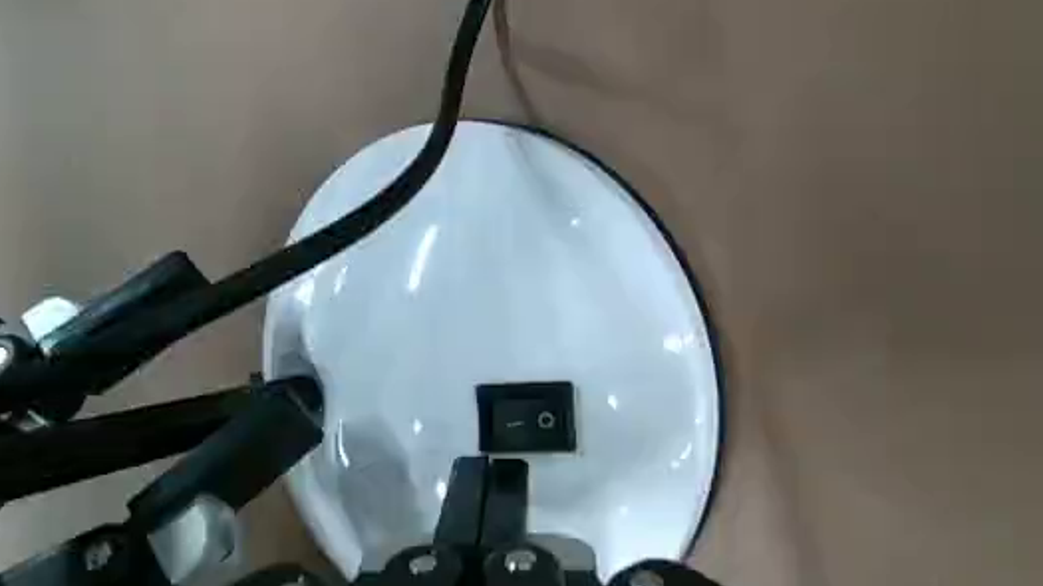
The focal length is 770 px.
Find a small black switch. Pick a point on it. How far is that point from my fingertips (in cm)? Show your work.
Where the fingertips would meet: pixel (496, 493), depth ≈ 15.6 cm
Small black switch: pixel (525, 418), depth ≈ 18.5 cm
Forward = object depth - fingertip depth = 18.5 - 15.6 = 2.9 cm
Right of the fingertips ≈ 0.5 cm
Down from the fingertips ≈ -0.8 cm
Distance = sqrt(forward^2 + right^2 + down^2) = sqrt(2.9^2 + 0.5^2 + (-0.8)^2) = 3.0 cm
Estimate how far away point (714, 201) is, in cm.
17.1
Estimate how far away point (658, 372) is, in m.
0.170
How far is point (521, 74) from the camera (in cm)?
19.6
